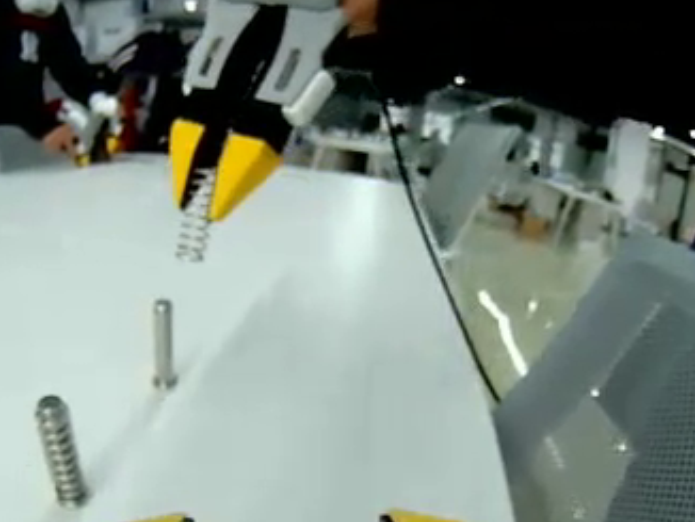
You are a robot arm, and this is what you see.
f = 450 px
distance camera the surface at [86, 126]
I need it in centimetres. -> 122.7 centimetres
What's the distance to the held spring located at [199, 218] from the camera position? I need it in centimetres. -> 23.2 centimetres
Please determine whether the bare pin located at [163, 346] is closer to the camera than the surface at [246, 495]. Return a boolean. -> false
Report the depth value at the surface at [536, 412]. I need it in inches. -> 10.9 inches
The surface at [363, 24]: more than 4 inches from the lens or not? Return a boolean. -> true
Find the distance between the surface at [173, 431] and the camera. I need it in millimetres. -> 227 millimetres
